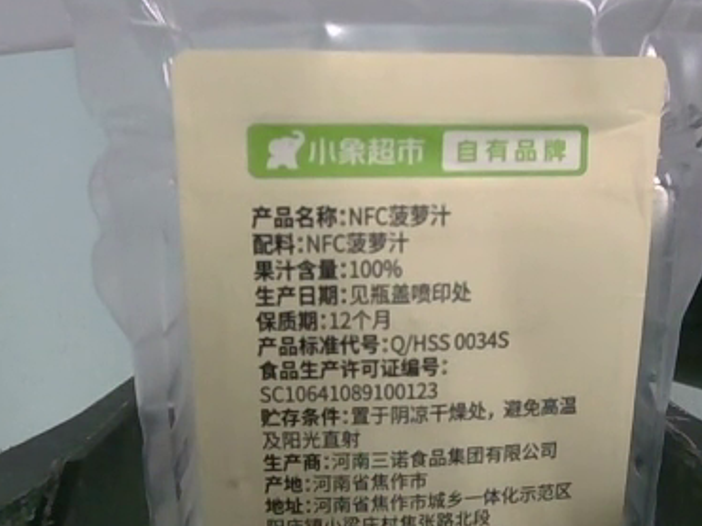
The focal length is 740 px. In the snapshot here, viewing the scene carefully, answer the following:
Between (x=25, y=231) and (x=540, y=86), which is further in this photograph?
(x=25, y=231)

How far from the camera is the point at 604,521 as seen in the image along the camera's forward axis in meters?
0.093

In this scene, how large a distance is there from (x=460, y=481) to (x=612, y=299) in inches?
1.12

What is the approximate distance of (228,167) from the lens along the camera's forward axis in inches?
3.16

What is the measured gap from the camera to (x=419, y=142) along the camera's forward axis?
8.0 centimetres

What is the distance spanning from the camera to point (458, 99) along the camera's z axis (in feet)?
0.262

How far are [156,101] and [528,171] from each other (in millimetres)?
42

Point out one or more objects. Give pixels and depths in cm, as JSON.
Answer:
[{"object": "big bottle", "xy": [411, 298], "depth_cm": 8.4}]

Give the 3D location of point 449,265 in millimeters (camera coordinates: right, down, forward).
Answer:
(11, 0, 83)

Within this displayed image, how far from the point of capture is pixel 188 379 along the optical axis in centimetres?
8.8

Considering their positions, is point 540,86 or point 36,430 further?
point 36,430

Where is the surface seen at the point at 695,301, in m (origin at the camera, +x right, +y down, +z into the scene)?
(0.164, 0.018, 0.340)

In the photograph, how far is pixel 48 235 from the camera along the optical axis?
0.550 meters

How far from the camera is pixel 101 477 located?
3.82 inches

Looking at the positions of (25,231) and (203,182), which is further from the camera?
(25,231)

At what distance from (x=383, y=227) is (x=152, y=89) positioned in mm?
30

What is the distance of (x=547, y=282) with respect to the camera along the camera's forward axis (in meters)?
0.084
